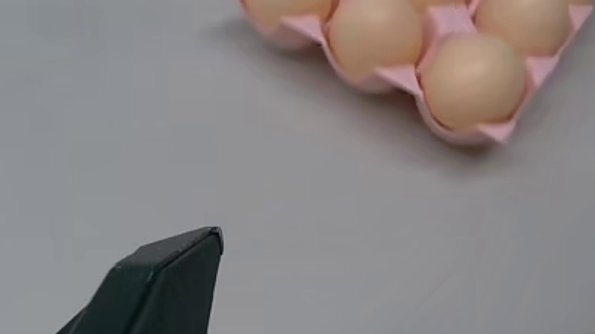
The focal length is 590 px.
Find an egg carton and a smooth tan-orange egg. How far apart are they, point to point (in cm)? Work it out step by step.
Egg carton: at (297, 33), depth ≈ 24.0 cm
Smooth tan-orange egg: at (473, 78), depth ≈ 21.7 cm
Difference in the image plane ≈ 7.2 cm
Depth difference = 24.0 - 21.7 = 2.3 cm
Total distance = √(difference in the image plane² + depth difference²) = √(7.2² + 2.3²) = 7.6 cm
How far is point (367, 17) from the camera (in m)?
0.221
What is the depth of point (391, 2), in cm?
22.6
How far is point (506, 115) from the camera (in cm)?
22.3
